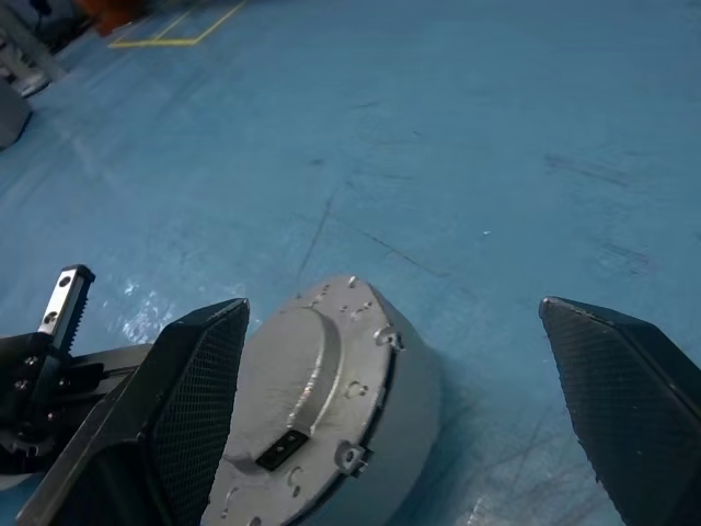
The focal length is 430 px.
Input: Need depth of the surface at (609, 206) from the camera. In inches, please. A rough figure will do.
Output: 8
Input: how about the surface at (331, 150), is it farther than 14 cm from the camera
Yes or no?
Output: Yes
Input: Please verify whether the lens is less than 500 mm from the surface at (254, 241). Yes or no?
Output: Yes
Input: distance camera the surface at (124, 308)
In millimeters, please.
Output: 283
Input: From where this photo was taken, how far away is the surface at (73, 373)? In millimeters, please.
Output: 178
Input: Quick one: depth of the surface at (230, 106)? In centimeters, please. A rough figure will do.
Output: 41
